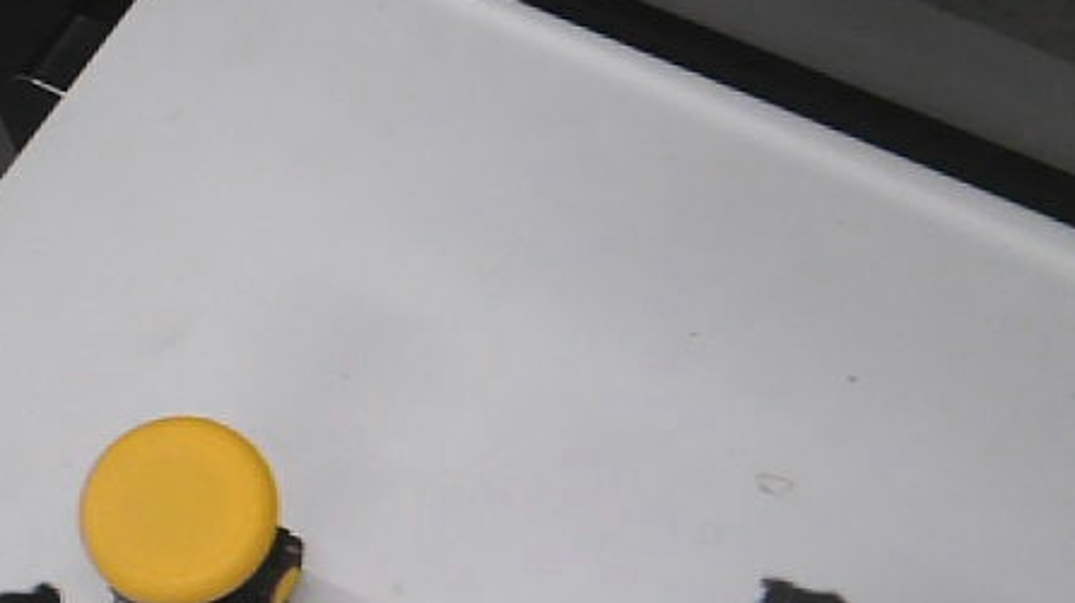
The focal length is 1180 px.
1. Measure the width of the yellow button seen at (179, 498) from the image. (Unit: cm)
3.7cm.
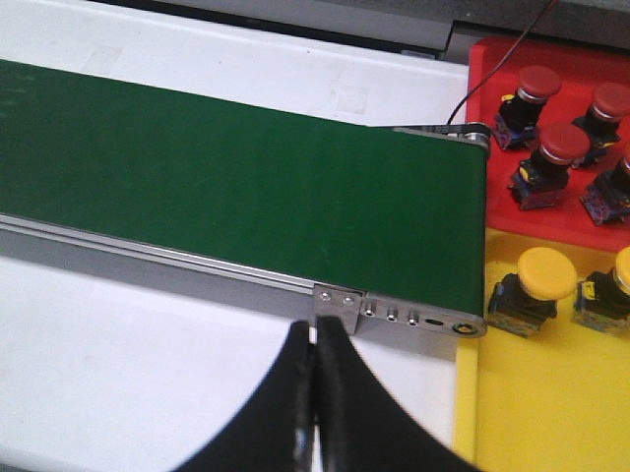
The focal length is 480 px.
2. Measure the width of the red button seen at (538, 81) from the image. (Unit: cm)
3.4cm.
